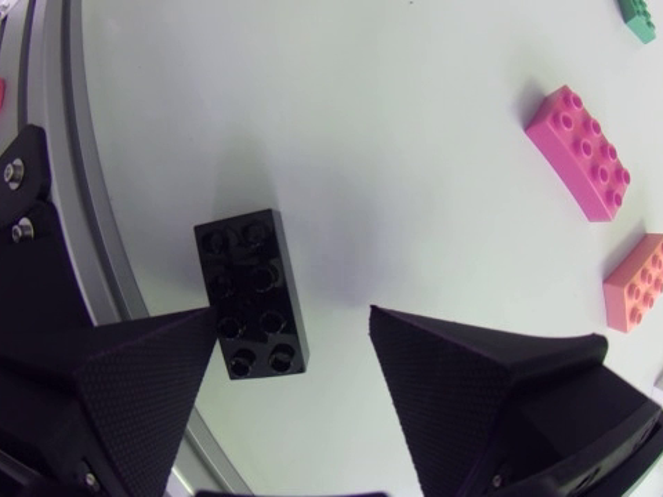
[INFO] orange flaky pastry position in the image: Not in frame
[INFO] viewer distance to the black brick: 11 centimeters
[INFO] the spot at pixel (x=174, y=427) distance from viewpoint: 8 centimeters
